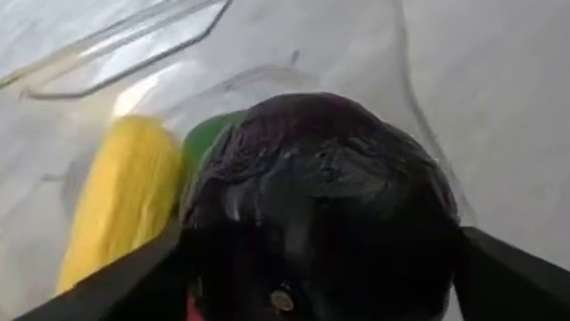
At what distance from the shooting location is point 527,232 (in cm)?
29.5

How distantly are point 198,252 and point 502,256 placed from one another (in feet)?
0.196

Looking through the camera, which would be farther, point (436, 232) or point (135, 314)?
point (436, 232)

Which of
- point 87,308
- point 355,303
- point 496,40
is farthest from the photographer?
point 496,40

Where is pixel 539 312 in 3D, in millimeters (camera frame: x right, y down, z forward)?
(40, 24, 75)

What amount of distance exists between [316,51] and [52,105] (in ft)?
0.490

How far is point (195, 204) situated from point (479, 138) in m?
0.234

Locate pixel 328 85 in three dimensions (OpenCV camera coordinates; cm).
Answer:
(2.5, -4.3, 27.8)

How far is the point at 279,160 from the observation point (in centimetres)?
9.6

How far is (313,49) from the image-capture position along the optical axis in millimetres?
277

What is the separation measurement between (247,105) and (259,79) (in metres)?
0.017

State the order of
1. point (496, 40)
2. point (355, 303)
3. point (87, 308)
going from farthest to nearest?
point (496, 40) > point (355, 303) > point (87, 308)

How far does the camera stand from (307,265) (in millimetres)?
90

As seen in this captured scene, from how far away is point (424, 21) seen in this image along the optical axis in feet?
0.941

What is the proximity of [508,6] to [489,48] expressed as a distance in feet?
0.095

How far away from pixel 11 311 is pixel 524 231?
0.986ft

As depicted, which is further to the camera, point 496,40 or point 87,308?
point 496,40

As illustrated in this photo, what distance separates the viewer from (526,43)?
0.971 ft

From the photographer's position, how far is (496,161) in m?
0.293

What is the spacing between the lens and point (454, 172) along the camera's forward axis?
288 millimetres

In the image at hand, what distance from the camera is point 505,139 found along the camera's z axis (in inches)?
11.55

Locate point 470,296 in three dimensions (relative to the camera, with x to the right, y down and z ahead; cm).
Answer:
(3.7, 2.7, 9.6)

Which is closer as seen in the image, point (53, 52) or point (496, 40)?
point (53, 52)
